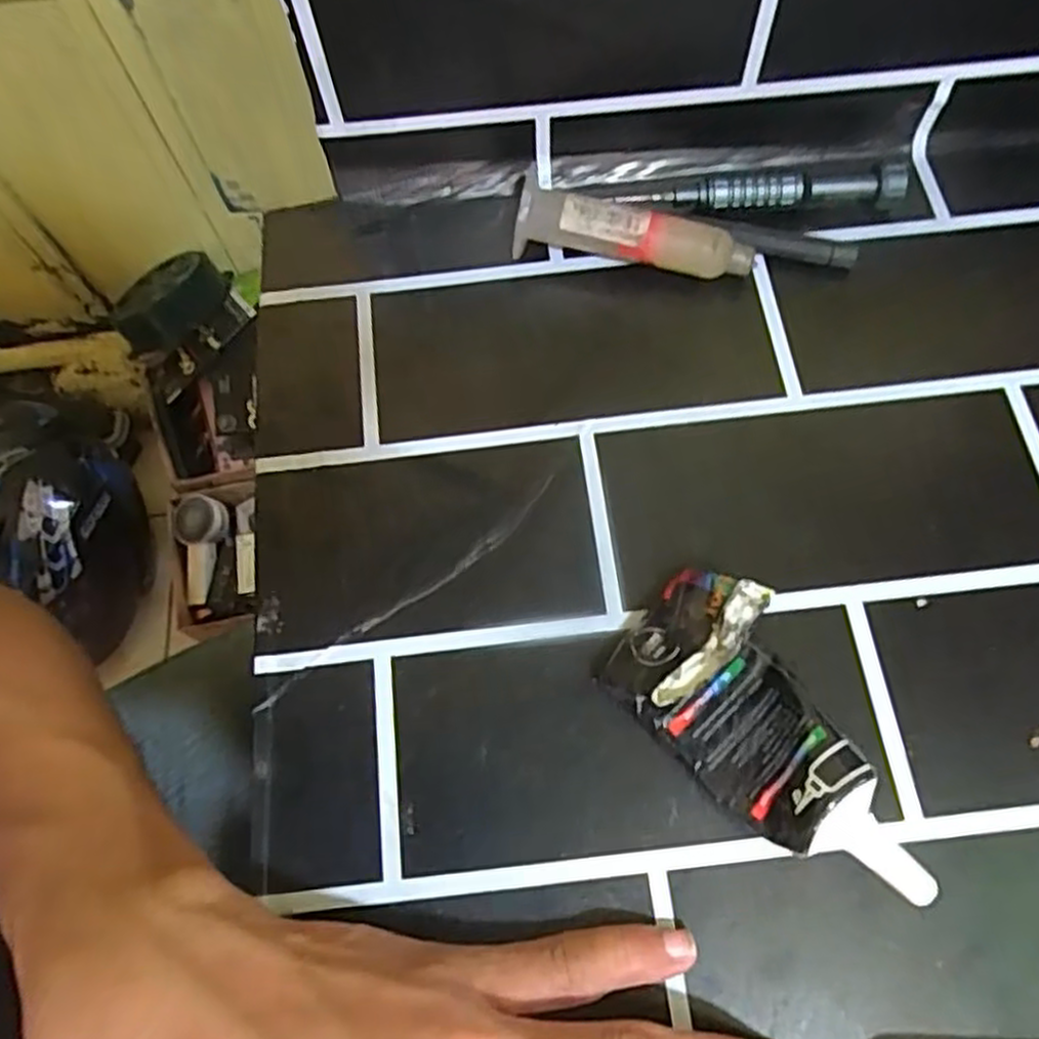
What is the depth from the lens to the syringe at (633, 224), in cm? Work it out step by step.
Edge pixels: (514, 225), (755, 252)
Actual size across the line of sight ≈ 9.0 cm
Size in pixels = sqrt((755 - 514)^2 + (252 - 225)^2) = 243 px
Focal length ≈ 780 px
Depth = focal length * actual size / size in pixels = 780 * 9.0 / 243 = 28.9 cm
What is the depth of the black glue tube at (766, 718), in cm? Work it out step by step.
Edge pixels: (654, 599), (935, 900)
Actual size across the line of sight ≈ 11.7 cm
Size in pixels = sqrt((935 - 654)^2 + (900 - 599)^2) = 412 px
Depth = focal length * actual size / size in pixels = 780 * 11.7 / 412 = 22.2 cm
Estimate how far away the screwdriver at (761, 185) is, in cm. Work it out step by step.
Edge pixels: (613, 200), (908, 181)
Actual size across the line of sight ≈ 11.3 cm
Size in pixels = sqrt((908 - 613)^2 + (200 - 181)^2) = 296 px
Depth = focal length * actual size / size in pixels = 780 * 11.3 / 296 = 29.8 cm
